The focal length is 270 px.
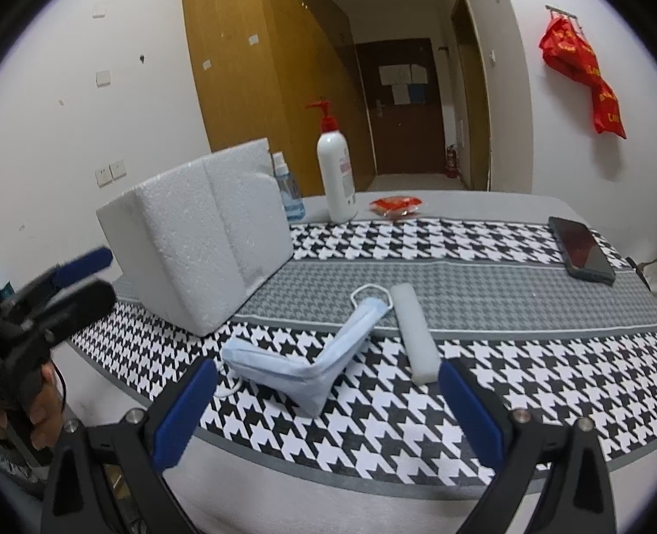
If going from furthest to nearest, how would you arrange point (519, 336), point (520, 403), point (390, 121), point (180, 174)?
point (390, 121)
point (180, 174)
point (519, 336)
point (520, 403)

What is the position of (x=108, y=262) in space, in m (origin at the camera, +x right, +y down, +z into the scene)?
(-0.177, -0.007, 0.162)

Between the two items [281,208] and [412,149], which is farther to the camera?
[412,149]

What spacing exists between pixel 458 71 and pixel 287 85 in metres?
2.076

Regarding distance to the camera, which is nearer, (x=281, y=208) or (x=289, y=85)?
(x=281, y=208)

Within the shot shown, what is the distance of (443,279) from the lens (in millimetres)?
260

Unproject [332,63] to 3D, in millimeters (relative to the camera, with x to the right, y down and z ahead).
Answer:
(44, -1944, 2005)

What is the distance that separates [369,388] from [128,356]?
0.274 metres

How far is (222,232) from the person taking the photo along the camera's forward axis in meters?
0.248

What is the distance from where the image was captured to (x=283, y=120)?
1334mm

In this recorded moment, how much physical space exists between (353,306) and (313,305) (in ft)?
0.135

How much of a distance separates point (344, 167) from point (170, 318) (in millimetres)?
326

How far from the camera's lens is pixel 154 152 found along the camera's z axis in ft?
3.715

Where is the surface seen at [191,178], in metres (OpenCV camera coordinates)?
(-0.121, -0.081, 0.207)

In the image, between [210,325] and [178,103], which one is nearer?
[210,325]

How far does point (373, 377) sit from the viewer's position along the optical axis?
0.591 feet

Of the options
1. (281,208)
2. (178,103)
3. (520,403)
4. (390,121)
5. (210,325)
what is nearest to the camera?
(520,403)

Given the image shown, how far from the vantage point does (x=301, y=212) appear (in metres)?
0.498

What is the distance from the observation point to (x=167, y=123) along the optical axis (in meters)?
1.176

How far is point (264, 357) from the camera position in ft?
0.530

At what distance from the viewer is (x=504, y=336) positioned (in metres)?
0.180

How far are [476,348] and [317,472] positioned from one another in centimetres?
14.7

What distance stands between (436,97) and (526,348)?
3876mm
